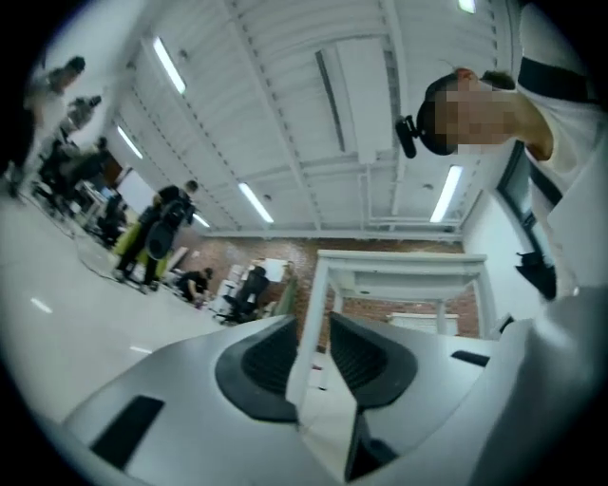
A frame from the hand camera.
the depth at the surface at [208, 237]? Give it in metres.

About 5.39 m.

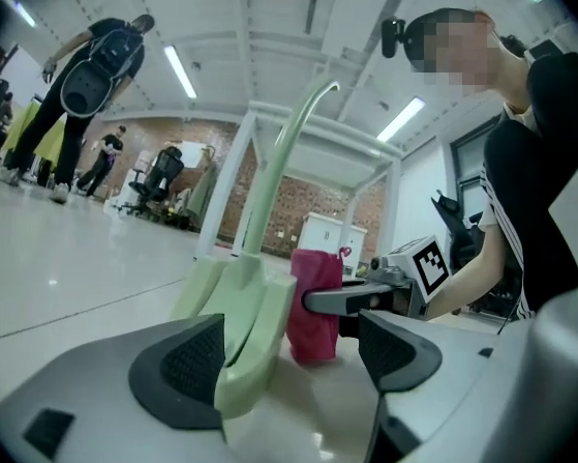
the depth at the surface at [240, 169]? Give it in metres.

About 2.84 m.

